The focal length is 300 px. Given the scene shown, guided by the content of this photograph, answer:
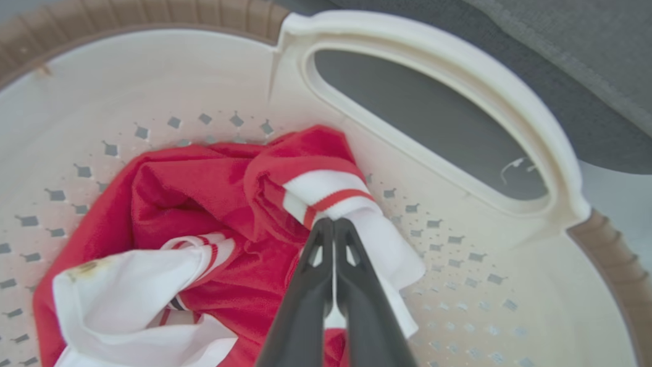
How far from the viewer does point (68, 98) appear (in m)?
0.088

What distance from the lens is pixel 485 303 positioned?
13.2cm

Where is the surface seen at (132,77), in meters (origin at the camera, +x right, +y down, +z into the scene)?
(-0.061, -0.034, 0.096)

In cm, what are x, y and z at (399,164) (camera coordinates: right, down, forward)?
(2.9, -0.7, 11.8)

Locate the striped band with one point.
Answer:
[328, 195]

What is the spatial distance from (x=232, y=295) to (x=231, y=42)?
0.116 m

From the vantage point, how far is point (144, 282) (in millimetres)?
120

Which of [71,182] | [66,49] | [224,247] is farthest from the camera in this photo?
[224,247]

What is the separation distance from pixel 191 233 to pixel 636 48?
0.248 m

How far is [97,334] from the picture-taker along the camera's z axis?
111mm

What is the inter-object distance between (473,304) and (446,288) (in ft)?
0.046

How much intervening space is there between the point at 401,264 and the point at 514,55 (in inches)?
6.21

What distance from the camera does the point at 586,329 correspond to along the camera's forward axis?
0.325 feet

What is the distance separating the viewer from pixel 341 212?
0.359ft

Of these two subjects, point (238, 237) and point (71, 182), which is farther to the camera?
point (238, 237)

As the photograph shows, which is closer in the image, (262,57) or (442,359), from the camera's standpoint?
(262,57)

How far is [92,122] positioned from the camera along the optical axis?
0.325 feet

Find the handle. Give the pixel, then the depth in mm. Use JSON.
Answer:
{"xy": [438, 50], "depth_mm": 81}

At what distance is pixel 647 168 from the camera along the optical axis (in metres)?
0.210
